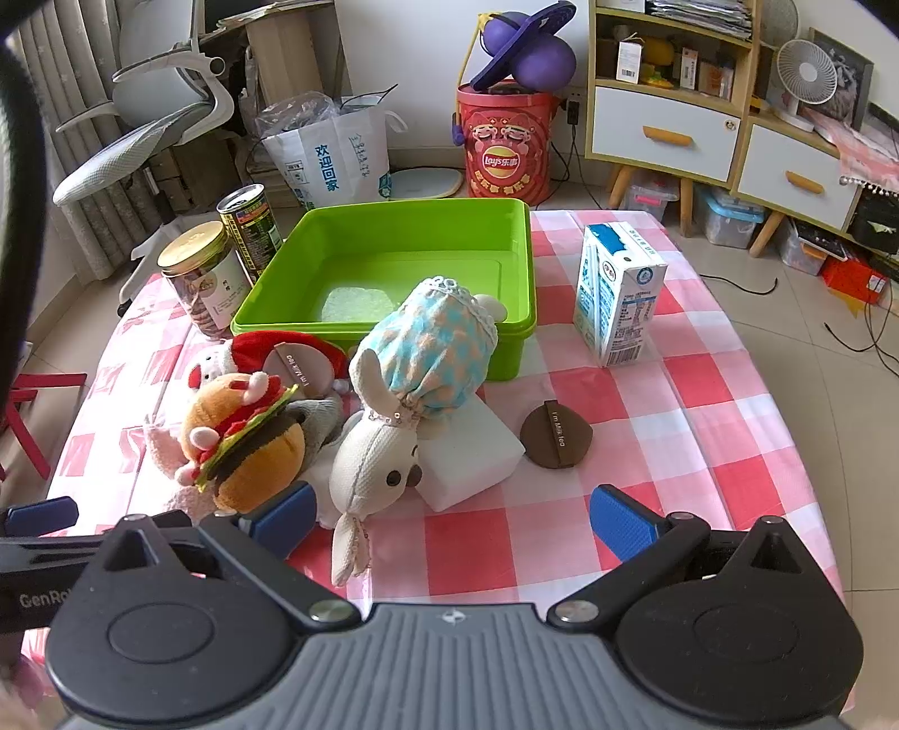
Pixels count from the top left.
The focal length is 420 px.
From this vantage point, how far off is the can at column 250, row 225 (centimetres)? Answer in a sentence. The range from the camera to the can at column 250, row 225 is 35.8cm.
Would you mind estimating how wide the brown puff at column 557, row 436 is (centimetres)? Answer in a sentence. Width-wise, the brown puff at column 557, row 436 comes in at 5.3cm.
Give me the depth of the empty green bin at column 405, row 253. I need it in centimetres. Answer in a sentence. The depth of the empty green bin at column 405, row 253 is 46.2cm.
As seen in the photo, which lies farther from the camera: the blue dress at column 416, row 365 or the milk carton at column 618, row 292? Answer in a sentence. Checking the blue dress at column 416, row 365 against the milk carton at column 618, row 292, the farther from the camera turns out to be the milk carton.
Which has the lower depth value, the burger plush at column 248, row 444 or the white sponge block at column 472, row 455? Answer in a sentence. Between the burger plush at column 248, row 444 and the white sponge block at column 472, row 455, the one more in the foreground is the burger plush.
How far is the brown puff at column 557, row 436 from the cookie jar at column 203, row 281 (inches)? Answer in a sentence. A straight line from the brown puff at column 557, row 436 to the cookie jar at column 203, row 281 would be 14.1in long.
